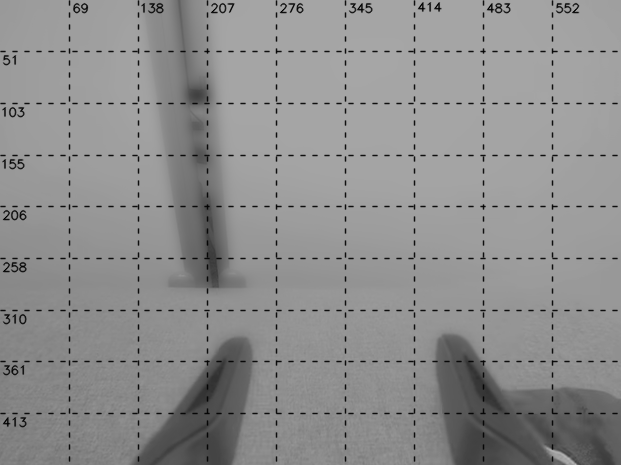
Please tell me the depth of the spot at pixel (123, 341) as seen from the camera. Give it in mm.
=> 313 mm
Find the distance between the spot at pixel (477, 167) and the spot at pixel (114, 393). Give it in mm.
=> 548 mm
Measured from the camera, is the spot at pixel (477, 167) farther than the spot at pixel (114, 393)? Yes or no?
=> yes
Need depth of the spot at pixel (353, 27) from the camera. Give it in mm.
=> 585 mm
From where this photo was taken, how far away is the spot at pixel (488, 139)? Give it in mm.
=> 632 mm
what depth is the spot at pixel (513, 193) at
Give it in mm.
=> 659 mm
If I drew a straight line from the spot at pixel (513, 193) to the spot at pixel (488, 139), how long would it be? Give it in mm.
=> 90 mm
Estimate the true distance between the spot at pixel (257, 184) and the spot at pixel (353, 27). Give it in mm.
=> 226 mm
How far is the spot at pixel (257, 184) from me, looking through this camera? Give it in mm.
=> 656 mm
